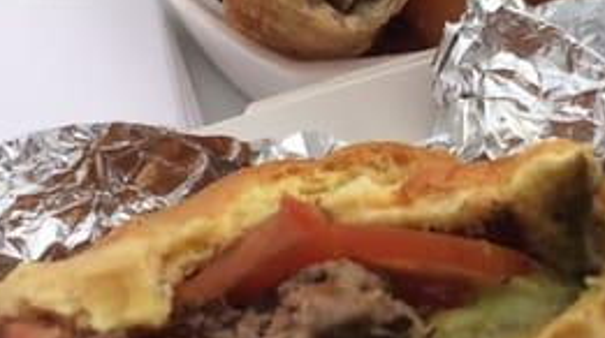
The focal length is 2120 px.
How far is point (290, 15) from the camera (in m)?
0.408
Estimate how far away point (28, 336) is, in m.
0.321
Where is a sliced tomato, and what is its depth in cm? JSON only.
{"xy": [355, 244], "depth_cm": 32.0}
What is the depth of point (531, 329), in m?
0.314
